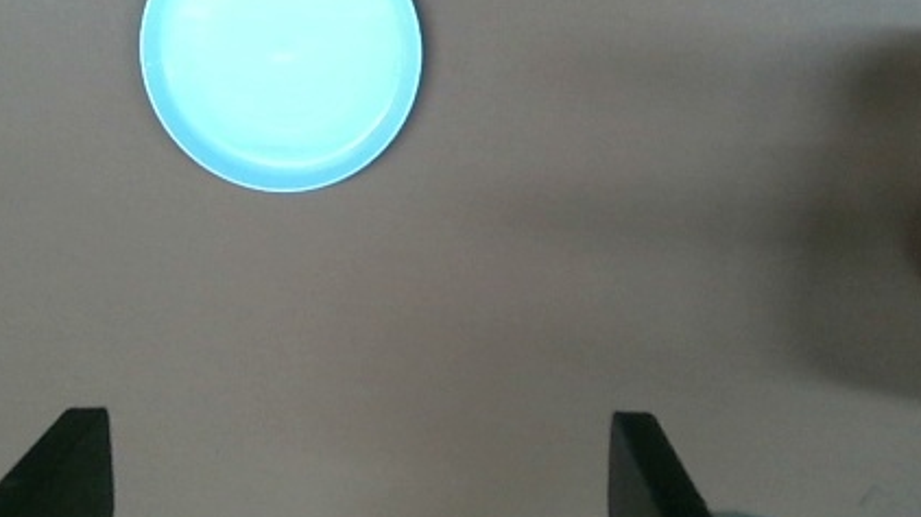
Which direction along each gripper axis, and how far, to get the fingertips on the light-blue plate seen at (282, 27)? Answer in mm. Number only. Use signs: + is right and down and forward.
-77, -102, +411
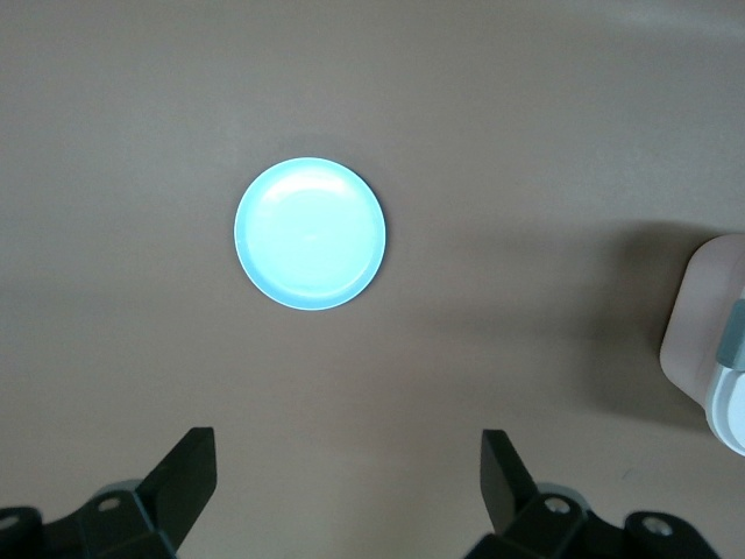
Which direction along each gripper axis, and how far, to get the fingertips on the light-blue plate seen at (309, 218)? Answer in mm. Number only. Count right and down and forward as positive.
-74, -109, +407
